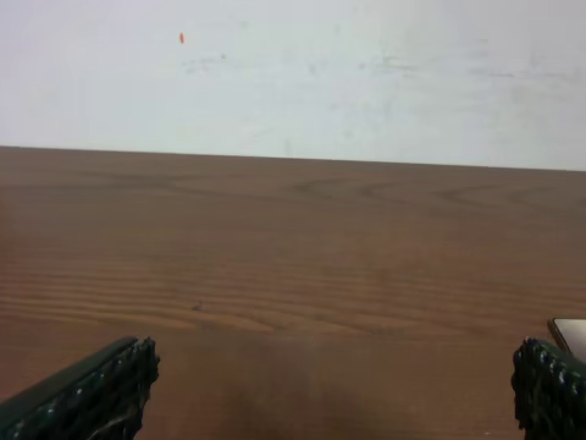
**Checking: how far is the pale wall near (332, 72) from my camera right now in inches? Answer in a sentence.**
The depth of the pale wall near (332, 72) is 21.7 in.

**which one closer to camera, the spot at (299, 265) or the spot at (537, 135)? Answer in a sentence.**
Between the spot at (299, 265) and the spot at (537, 135), the one closer to the camera is the spot at (299, 265).

**What's the z-distance of the spot at (444, 92) from the camera in inches? Answer in a sentence.**
The spot at (444, 92) lies at roughly 21.7 in from the camera.

**which one closer to camera, the spot at (137, 43) or the spot at (357, 324)? Answer in a sentence.**
The nearer to the camera, of the spot at (137, 43) and the spot at (357, 324), is the spot at (357, 324).

**depth from camera for the spot at (322, 243)
Report lengths in inches. Answer in a sentence.**
The image puts the spot at (322, 243) at a depth of 16.8 in.

**What's the z-distance of the spot at (198, 331) from the camera in inches? Answer in a sentence.**
The range from the camera to the spot at (198, 331) is 12.7 in.

**how far is the spot at (299, 265) from the pale wall near (332, 72) in real life
Report lengths in inches. Answer in a sentence.**
Between the pale wall near (332, 72) and the spot at (299, 265), the distance is 11.8 in.

